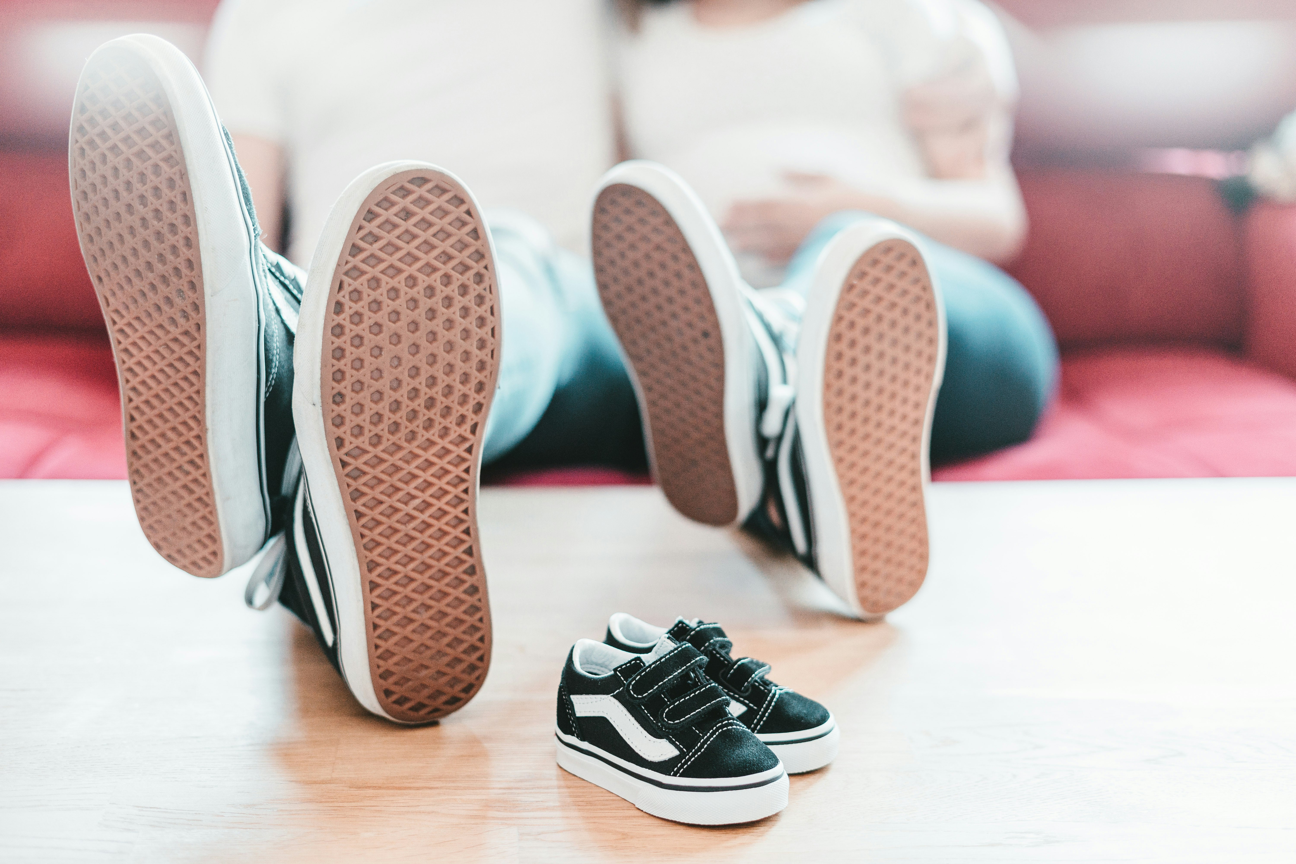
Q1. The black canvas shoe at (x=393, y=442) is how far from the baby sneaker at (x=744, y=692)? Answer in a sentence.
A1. My estimate is 22.3cm.

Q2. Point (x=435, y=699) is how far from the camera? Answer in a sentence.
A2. Its depth is about 63.4cm.

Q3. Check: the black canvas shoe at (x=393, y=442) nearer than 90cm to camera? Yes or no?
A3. Yes

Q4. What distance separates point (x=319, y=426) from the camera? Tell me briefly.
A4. Looks like 58.8cm.

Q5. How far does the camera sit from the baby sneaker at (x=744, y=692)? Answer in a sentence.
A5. The baby sneaker at (x=744, y=692) sits about 62.5cm away.

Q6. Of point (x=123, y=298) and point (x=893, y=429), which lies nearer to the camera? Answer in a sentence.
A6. Point (x=123, y=298) is closer.

